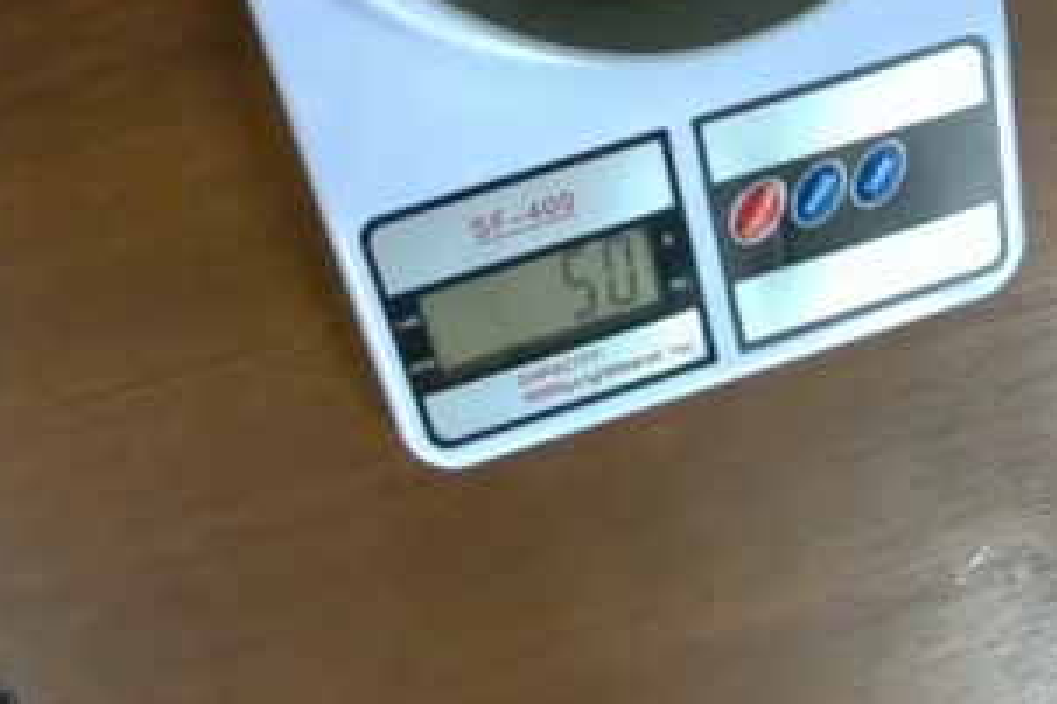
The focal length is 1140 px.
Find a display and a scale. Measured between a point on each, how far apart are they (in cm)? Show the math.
Display: at (579, 288), depth: about 25.0 cm
Scale: at (649, 204), depth: about 24.6 cm
Offset in the image plane: about 2.3 cm
Depth offset = 25.0 - 24.6 = 0.4 cm
Total distance = sqrt(offset in the image plane^2 + depth offset^2) = sqrt(2.3^2 + 0.4^2) = 2.3 cm
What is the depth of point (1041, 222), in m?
0.284
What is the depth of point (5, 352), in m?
0.251
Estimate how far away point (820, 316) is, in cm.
26.4
